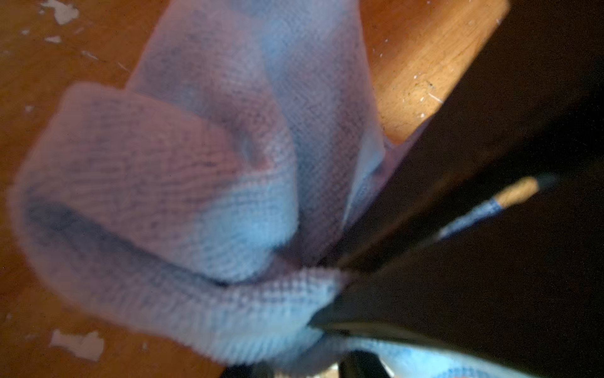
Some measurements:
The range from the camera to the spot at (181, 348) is 92 mm.
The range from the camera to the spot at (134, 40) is 105 mm.
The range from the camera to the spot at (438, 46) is 158 mm.
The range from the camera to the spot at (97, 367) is 85 mm.
